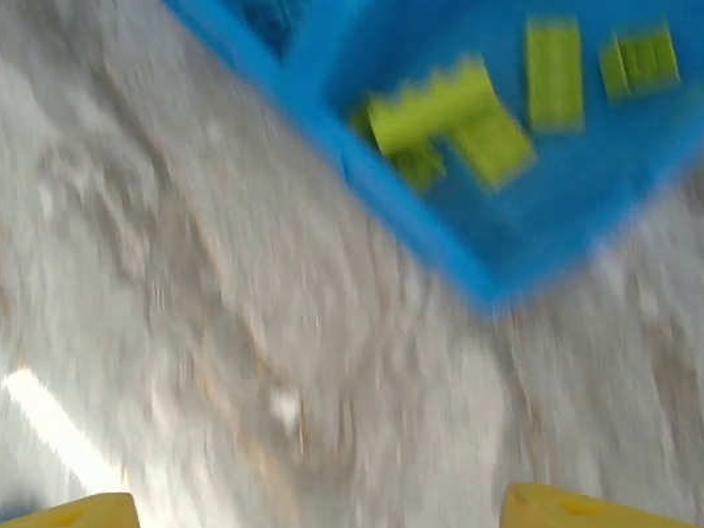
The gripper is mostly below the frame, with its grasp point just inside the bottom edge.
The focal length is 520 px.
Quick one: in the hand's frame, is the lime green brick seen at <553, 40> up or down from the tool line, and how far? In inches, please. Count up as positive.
3.6
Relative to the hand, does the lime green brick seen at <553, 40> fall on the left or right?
right
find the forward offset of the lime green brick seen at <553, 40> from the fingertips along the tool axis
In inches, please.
11.1
